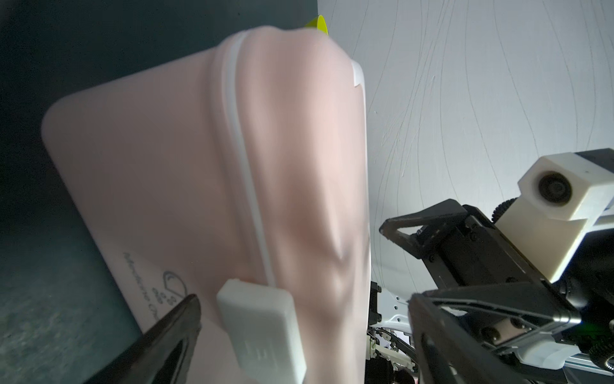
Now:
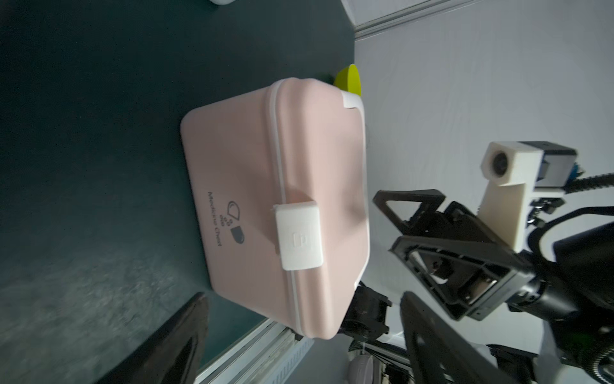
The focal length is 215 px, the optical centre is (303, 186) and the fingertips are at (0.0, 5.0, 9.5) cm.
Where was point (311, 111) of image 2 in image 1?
[322, 109]
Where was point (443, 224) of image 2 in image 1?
[456, 237]
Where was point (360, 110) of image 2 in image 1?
[362, 86]
